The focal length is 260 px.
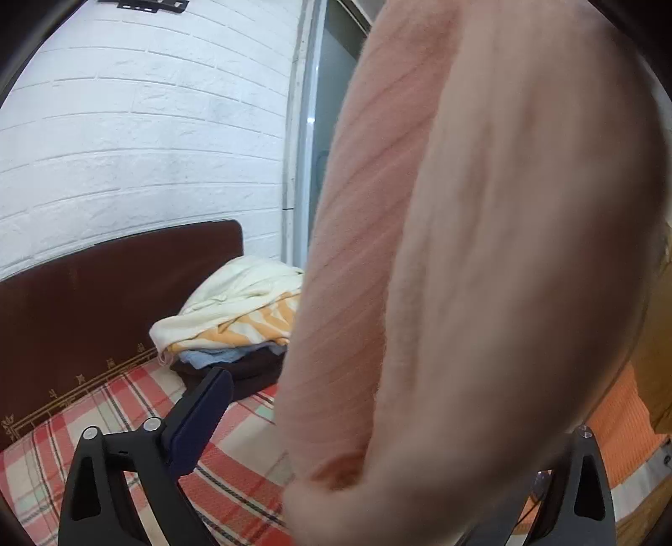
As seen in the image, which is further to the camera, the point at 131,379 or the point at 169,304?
the point at 169,304

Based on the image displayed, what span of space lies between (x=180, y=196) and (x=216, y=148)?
0.15 metres

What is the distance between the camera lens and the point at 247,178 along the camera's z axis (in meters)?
0.58

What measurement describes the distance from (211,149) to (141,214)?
0.726 ft

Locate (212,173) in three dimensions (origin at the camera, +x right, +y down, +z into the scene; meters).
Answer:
(-0.280, -0.272, 0.488)

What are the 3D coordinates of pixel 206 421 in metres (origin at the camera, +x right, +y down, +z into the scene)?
(-0.047, 0.046, 0.077)

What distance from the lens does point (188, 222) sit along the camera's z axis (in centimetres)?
46.2

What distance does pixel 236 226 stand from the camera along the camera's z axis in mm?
548

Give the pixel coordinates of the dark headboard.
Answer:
(84, 303)

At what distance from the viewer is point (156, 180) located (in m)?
0.37

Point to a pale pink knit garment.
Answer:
[462,272]

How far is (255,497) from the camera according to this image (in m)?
0.20

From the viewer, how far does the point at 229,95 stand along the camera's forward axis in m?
0.45

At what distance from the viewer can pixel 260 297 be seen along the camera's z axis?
17.24 inches

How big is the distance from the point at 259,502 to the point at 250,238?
597 mm

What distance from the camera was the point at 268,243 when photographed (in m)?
0.71

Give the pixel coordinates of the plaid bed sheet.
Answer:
(61,445)

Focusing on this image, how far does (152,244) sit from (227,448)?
0.36 metres

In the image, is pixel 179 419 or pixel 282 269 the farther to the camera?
pixel 282 269
